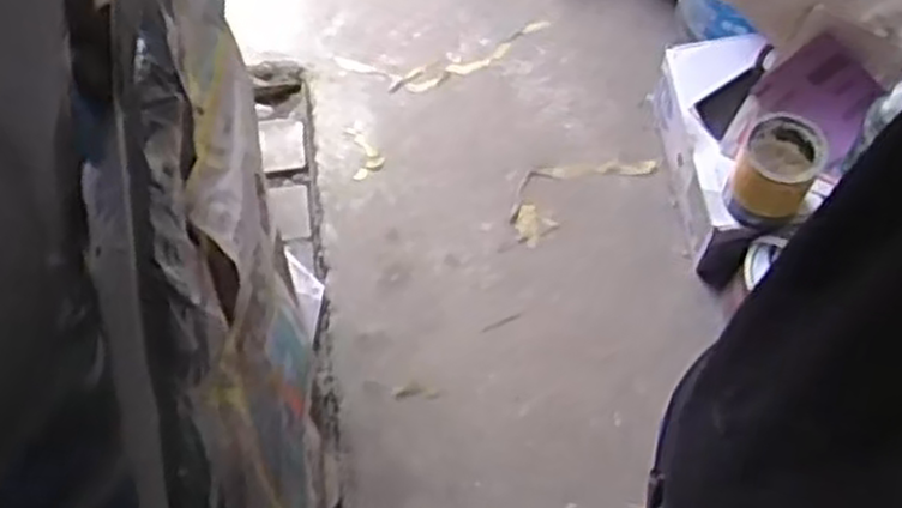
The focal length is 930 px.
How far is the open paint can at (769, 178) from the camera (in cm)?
134.1
